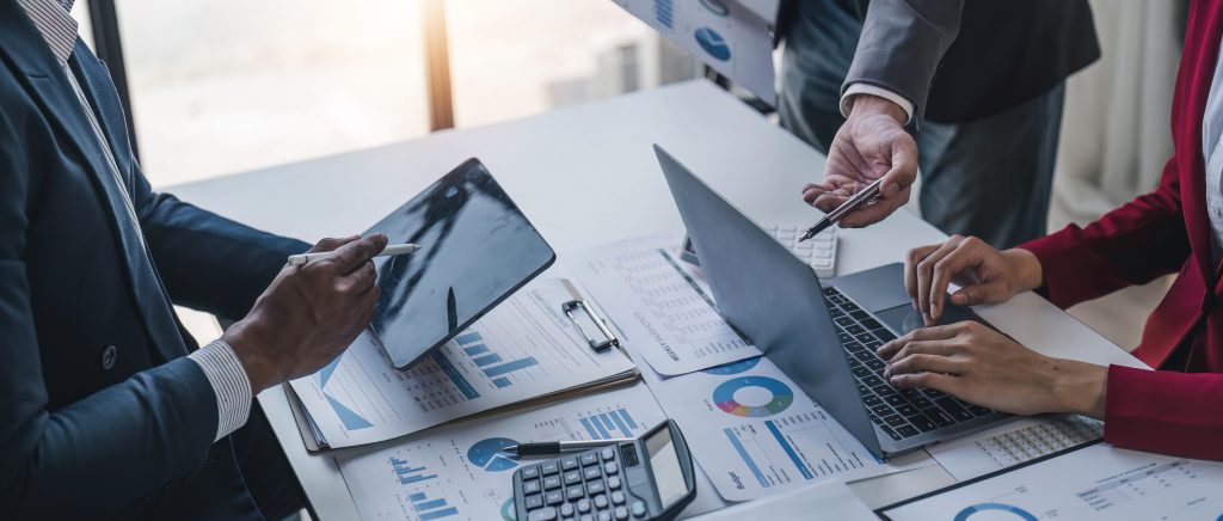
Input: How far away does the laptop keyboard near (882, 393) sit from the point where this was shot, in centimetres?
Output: 146 centimetres, roughly.
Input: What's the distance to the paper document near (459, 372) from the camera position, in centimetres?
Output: About 152 centimetres from the camera.
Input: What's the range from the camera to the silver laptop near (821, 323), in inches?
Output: Its depth is about 54 inches.
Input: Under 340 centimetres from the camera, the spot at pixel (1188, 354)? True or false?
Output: true
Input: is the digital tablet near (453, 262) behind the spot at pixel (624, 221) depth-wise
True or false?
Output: false
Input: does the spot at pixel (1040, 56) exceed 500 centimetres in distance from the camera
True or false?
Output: false
